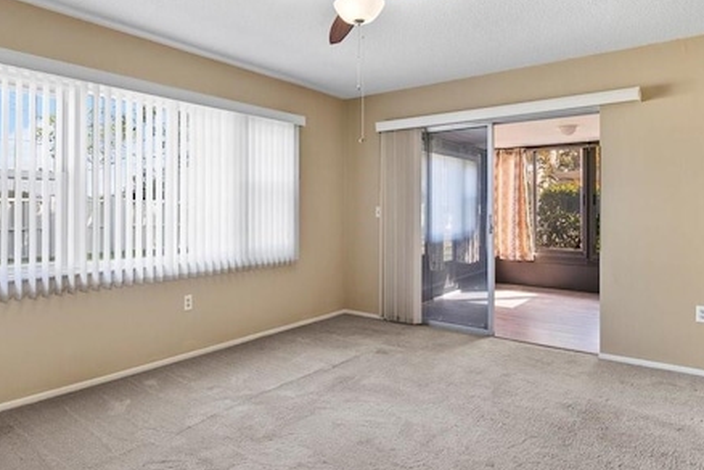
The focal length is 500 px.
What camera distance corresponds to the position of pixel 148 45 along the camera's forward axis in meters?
3.55

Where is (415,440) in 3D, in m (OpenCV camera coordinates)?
(0.32, 1.06, 2.74)

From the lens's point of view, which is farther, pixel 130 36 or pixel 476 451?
pixel 130 36

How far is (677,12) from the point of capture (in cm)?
337

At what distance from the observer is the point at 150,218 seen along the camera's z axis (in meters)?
3.54

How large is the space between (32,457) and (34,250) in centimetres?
119

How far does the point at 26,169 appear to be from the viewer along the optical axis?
282 centimetres

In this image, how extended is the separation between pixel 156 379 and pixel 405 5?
2999 millimetres

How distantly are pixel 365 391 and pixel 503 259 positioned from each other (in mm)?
5496

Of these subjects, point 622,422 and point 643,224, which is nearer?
point 622,422

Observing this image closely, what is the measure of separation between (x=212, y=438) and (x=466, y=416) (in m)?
1.45

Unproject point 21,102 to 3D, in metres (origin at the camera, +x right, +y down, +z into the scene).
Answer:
(-1.98, -0.79, 2.78)

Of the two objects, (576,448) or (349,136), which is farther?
(349,136)

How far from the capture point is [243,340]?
4462 mm

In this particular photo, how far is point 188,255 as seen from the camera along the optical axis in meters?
3.85

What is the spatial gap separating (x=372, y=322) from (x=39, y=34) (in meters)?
3.91

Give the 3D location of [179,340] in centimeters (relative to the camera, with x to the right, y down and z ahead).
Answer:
(-137, 83, 390)

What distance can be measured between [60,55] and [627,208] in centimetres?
430

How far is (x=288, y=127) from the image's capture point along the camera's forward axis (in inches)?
190

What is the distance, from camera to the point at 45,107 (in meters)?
2.89

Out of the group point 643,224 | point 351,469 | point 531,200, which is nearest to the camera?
point 351,469

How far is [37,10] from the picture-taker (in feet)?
9.49

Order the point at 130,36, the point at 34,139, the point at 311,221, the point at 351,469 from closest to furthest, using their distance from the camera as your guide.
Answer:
the point at 351,469 → the point at 34,139 → the point at 130,36 → the point at 311,221
